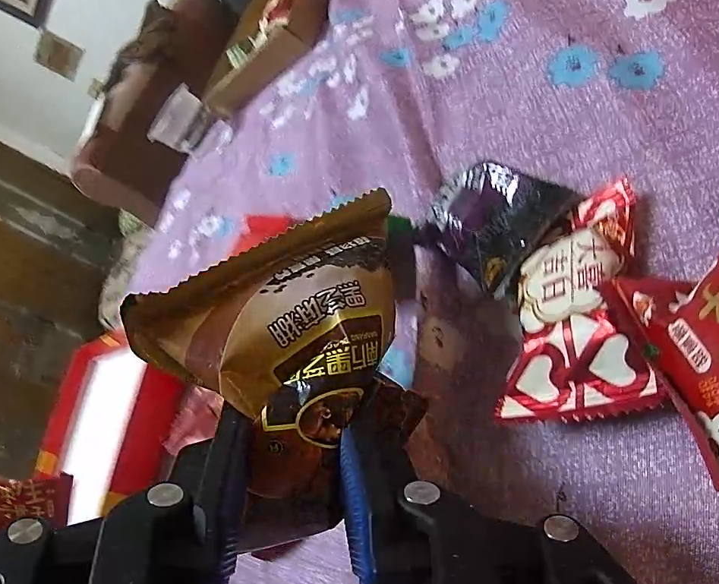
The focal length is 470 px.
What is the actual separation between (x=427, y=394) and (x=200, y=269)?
0.263 metres

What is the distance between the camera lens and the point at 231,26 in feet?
5.073

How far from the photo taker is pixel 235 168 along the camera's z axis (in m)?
0.411

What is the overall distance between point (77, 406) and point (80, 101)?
8.799 feet

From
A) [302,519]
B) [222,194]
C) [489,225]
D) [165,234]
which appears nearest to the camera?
[302,519]

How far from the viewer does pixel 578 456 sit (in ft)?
0.355

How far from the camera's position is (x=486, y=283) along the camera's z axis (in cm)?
14.0

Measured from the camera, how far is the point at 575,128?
152mm

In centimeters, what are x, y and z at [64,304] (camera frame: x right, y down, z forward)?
(-206.8, 9.9, 282.4)

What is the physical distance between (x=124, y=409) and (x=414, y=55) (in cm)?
34.4

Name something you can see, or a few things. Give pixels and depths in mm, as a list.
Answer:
- brown packet (298, 323): 106 mm

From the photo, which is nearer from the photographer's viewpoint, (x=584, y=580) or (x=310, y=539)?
(x=584, y=580)

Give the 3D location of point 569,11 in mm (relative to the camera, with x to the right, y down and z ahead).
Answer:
(101, -125, 170)

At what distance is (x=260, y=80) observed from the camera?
1.518 ft

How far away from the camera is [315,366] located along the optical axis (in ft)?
0.344

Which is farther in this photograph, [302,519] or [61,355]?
[61,355]

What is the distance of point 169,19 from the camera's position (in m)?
1.362

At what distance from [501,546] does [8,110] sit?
365.3 cm
